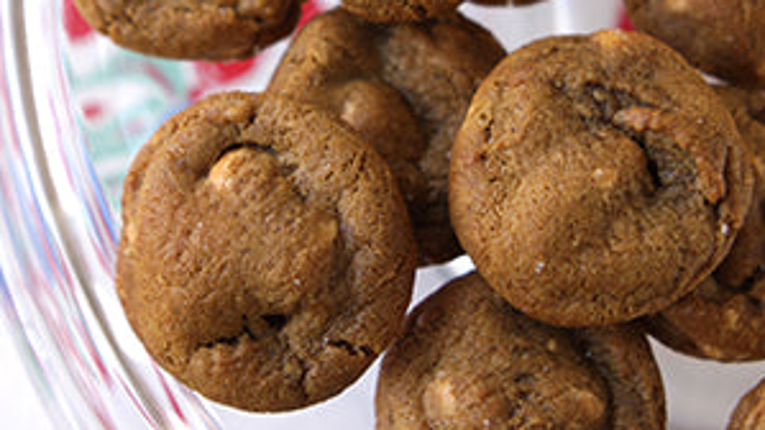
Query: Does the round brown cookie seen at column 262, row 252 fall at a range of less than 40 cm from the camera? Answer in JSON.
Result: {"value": true}
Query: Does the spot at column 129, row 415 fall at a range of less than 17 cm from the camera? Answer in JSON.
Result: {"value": false}
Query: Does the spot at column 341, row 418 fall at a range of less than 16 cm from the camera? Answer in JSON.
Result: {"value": false}
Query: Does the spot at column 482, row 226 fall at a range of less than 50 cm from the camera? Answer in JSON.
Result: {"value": true}
